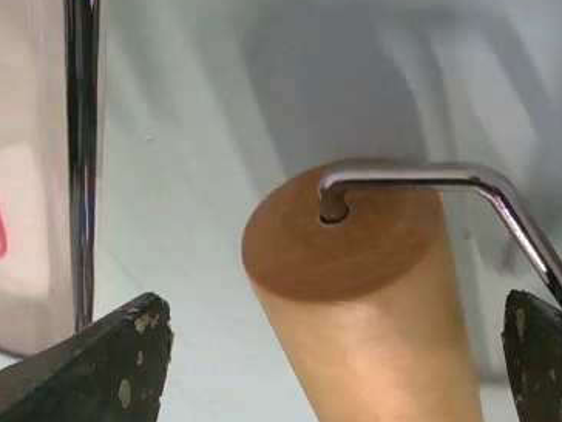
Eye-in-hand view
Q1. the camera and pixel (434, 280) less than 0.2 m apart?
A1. yes

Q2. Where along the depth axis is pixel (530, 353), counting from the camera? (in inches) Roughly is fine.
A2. 5 in

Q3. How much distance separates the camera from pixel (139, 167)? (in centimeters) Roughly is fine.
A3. 17 cm

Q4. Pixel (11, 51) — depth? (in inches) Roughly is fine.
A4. 6 in

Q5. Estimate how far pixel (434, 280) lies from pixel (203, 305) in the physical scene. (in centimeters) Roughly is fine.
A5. 10 cm

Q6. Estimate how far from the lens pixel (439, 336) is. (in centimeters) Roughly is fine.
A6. 12 cm

